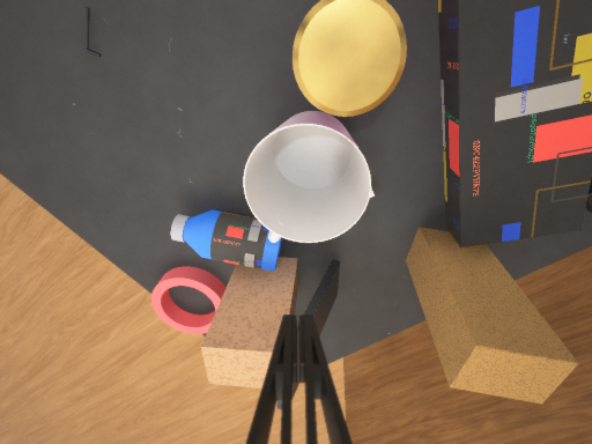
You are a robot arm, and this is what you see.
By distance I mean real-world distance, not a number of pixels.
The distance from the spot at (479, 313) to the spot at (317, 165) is 199 millimeters.
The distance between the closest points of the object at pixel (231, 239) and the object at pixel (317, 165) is 11 millimeters.
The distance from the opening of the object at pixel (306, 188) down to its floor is 95 millimeters.
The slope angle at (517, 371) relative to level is 0°.
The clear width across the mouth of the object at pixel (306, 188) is 97 millimeters.
